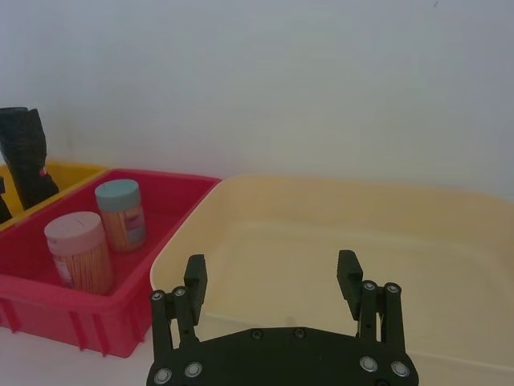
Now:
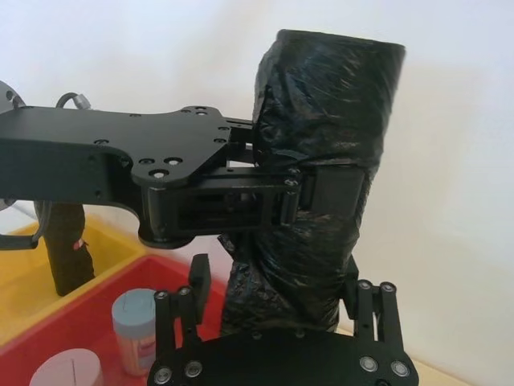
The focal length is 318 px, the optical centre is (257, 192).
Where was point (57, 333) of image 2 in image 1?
hidden
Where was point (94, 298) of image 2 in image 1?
[74, 198]
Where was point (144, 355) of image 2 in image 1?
[131, 227]
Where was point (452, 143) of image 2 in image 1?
out of view
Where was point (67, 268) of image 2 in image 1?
[36, 194]
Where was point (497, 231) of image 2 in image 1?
[365, 57]
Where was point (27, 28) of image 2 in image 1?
out of view
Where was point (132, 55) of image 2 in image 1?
out of view
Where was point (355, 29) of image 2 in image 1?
out of view
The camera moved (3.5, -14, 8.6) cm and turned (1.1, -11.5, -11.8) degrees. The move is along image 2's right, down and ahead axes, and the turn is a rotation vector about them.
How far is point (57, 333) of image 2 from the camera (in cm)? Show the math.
In image 1: hidden, so can't triangulate
Estimated depth ~ 31.8 cm
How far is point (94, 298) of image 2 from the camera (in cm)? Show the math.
In image 1: (74, 198)
Lens distortion: small
With the camera's turn undone = (74, 198) rotated by (-1.1, 11.5, 11.8) degrees = (153, 175)
Disparity in y = 175 - 298 = -123 px
Pixels from centre = 175 - 192 = -17 px
Depth = (focal length * move down - pixels from centre * move ahead) / disparity = (318 * (-14) - (-17) * 8.6) / (-123) = (-4452 - (-146.2)) / (-123) = -4305.8 / (-123) = 35.0 cm
